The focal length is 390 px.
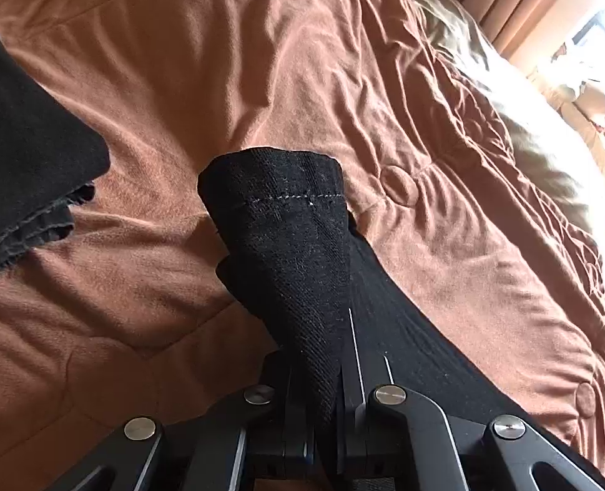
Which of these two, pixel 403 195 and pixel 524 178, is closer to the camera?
pixel 403 195

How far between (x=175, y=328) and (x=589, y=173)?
107.4 cm

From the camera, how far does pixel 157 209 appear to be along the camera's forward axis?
26.1cm

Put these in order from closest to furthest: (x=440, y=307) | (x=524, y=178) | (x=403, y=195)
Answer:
1. (x=440, y=307)
2. (x=403, y=195)
3. (x=524, y=178)

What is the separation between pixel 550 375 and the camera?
14.59 inches

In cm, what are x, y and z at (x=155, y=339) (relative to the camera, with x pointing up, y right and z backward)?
(-5.6, -8.7, -21.0)

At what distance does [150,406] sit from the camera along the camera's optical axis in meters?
0.187

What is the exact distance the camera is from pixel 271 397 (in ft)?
0.271

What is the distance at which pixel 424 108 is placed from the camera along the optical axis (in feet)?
1.675

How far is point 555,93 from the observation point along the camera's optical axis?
40.87 inches

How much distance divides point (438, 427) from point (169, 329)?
187 millimetres

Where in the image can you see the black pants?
(290, 235)

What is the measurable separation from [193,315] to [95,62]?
9.69 inches

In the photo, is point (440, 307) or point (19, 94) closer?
point (19, 94)

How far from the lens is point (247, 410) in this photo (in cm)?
7.8

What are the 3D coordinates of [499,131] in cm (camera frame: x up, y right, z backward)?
(21.4, 37.7, -63.8)

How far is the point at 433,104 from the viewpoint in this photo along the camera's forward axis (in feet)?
1.685

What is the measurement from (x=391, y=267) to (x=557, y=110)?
1.172 m
